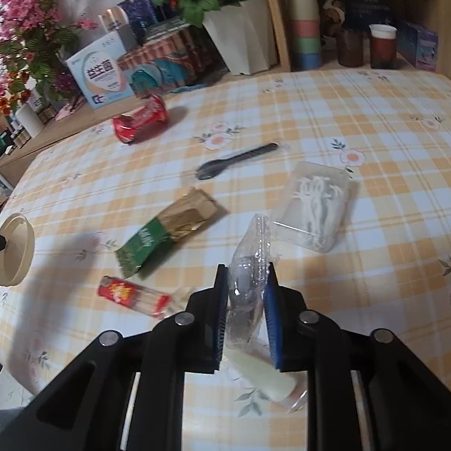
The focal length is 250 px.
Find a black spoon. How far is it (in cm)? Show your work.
Position in the image: (214, 167)
Opposite edges: (196, 176), (269, 143)
Size in pixels = sqrt((269 - 196)^2 + (176 - 143)^2) = 80 px
True size ≈ 9.9 cm
Depth = focal length * true size / size in pixels = 250 * 9.9 / 80 = 30.9 cm
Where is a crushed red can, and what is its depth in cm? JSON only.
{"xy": [127, 126], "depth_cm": 35.4}
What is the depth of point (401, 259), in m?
0.174
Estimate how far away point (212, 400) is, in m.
0.140
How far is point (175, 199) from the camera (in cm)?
27.6
